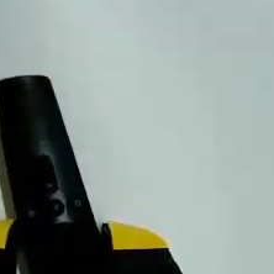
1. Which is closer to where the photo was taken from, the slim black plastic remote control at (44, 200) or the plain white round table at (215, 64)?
The slim black plastic remote control.
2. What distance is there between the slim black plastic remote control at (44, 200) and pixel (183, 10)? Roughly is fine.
About 22 cm.
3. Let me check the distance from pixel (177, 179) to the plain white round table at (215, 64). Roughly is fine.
About 11 cm.
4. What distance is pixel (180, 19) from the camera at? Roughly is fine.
About 23 cm.
